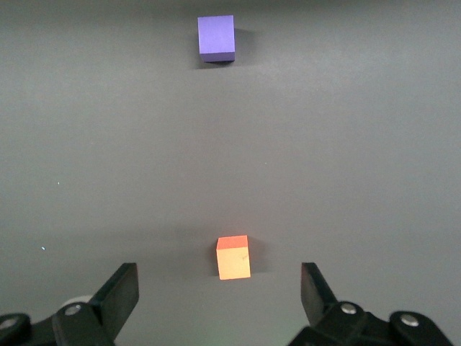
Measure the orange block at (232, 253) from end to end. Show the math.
True size ≈ 8.3 cm
Opposite edges: (231, 236), (235, 279)
Size in the image = sqrt((235 - 231)^2 + (279 - 236)^2) = 43 px
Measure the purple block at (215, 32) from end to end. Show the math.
True size ≈ 7.4 cm
Opposite edges: (215, 16), (217, 61)
Size in the image = sqrt((217 - 215)^2 + (61 - 16)^2) = 45 px
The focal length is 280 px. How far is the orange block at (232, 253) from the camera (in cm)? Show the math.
Distance = focal length * true size / size in the image = 280 * 8.3 / 43 = 54.0 cm
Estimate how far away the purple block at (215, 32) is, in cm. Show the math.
Distance = focal length * true size / size in the image = 280 * 7.4 / 45 = 46.0 cm
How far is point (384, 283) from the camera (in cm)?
59.9
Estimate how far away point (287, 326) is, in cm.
62.0
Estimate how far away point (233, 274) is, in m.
0.538
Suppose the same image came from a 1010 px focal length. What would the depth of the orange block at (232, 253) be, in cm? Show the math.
Distance = focal length * true size / size in the image = 1010 * 8.3 / 43 = 195.0 cm
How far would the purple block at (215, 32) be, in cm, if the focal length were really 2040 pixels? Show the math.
Distance = focal length * true size / size in the image = 2040 * 7.4 / 45 = 335.5 cm
